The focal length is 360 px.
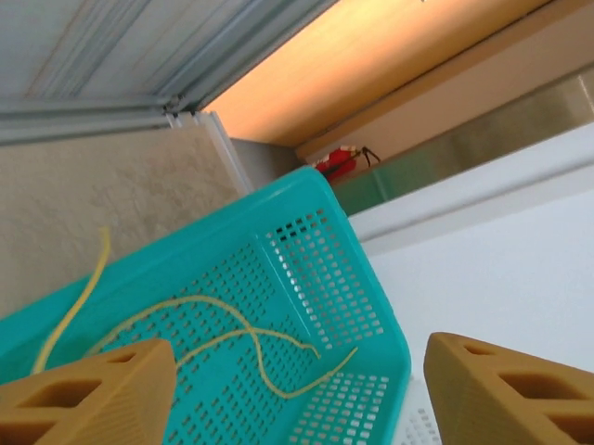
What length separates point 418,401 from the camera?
43.4 cm

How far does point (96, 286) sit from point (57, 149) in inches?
6.91

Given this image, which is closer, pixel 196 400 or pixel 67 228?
pixel 67 228

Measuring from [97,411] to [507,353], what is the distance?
8.1 centimetres

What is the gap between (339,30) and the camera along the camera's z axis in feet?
3.836

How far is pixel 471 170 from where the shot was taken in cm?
41.1

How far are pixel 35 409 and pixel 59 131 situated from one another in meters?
0.318

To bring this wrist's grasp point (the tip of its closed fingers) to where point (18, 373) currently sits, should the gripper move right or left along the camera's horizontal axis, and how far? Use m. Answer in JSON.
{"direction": "left", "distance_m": 0.122}

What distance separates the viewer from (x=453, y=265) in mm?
453

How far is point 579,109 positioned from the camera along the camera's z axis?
34.7 centimetres

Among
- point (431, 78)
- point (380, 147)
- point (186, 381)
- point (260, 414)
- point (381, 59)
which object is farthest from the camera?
point (380, 147)

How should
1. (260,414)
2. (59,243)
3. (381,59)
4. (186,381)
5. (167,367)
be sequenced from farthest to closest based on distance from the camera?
(381,59)
(260,414)
(186,381)
(59,243)
(167,367)

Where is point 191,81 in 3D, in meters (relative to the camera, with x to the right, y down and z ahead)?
(-0.124, -0.170, 0.440)

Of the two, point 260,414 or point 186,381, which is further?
point 260,414

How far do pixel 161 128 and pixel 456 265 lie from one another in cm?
39.3

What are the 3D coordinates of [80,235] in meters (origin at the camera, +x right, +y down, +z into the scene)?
(-0.170, 0.013, 0.286)

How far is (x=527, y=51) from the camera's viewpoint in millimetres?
1535

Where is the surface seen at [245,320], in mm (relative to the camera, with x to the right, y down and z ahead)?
(-50, 104, 375)

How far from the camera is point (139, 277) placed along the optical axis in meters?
0.204

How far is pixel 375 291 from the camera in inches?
16.41

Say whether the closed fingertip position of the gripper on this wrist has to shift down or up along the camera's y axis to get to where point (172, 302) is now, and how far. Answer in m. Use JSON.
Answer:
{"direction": "down", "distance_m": 0.039}

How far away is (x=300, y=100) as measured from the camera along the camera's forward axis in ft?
5.231

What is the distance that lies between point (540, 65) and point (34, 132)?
184.8 centimetres

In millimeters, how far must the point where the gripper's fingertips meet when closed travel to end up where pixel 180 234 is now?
159

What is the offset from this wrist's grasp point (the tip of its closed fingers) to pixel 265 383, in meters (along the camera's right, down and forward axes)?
(-0.029, 0.135, 0.279)

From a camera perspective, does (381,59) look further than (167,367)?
Yes

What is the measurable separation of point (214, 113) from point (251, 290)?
244 millimetres
